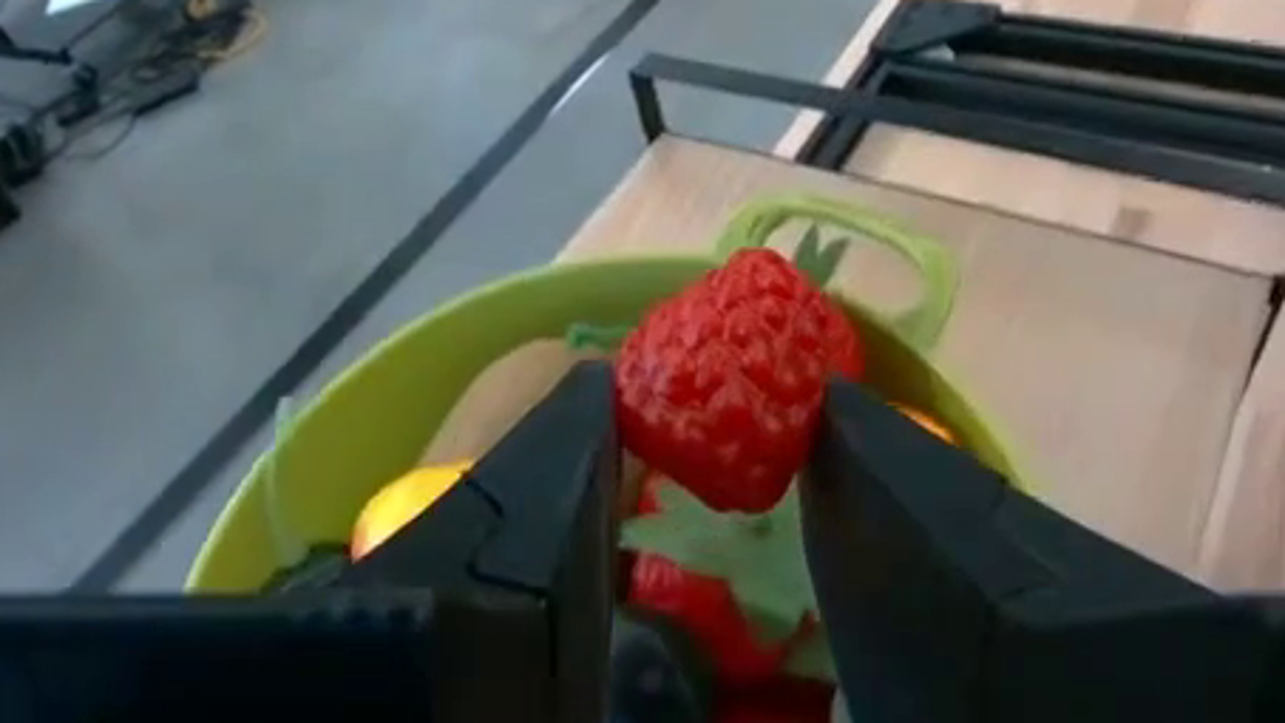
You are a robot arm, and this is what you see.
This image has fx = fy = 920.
[request] Does the red strawberry near [733, 350] have a width larger than 0.36 inches?
[reply] yes
[request] i need the depth for the red strawberry near [733, 350]
[reply] 3.7 inches
[request] What is the depth value of the green bowl?
[reply] 7.6 inches
